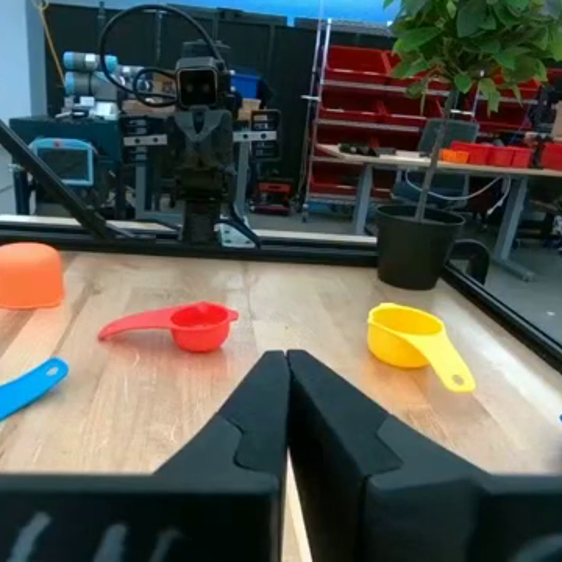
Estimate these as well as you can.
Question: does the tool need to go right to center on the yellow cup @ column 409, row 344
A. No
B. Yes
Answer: B

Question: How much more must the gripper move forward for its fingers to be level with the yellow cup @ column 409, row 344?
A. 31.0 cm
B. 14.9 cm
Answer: A

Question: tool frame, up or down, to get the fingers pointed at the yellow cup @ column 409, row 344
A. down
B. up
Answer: A

